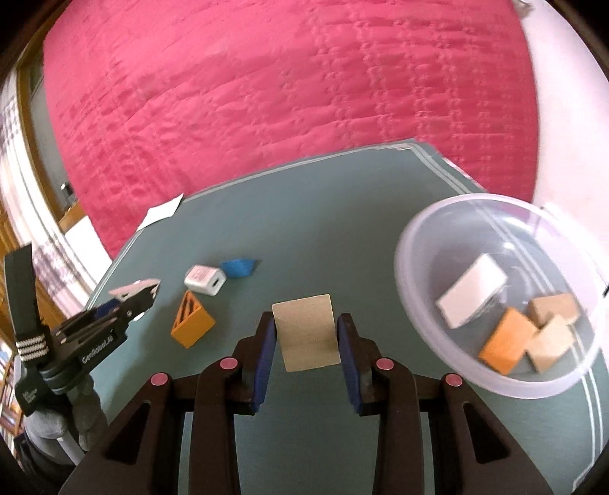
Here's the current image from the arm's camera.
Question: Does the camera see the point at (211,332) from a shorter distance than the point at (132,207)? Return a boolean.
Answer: true

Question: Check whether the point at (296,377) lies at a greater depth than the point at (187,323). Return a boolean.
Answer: false

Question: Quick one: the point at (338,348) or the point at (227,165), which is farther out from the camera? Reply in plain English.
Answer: Between the point at (338,348) and the point at (227,165), the one that lies farther from the camera is the point at (227,165).

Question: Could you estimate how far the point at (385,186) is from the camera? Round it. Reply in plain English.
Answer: The point at (385,186) lies at roughly 13 inches from the camera.

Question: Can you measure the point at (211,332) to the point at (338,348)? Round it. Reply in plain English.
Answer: From the point at (211,332) to the point at (338,348) it is 6 inches.

